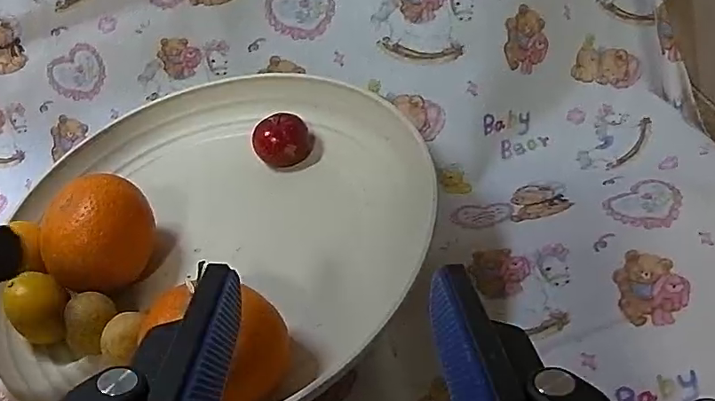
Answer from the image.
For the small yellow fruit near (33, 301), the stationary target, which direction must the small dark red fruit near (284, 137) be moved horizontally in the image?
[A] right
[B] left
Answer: [B] left
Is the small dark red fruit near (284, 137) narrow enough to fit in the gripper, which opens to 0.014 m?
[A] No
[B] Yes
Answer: [A] No
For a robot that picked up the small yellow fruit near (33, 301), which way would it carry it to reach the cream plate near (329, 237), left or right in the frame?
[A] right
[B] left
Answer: [A] right
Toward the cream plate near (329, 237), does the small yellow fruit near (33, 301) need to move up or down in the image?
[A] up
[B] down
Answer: [A] up
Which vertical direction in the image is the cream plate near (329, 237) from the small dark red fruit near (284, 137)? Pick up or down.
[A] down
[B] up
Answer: [A] down
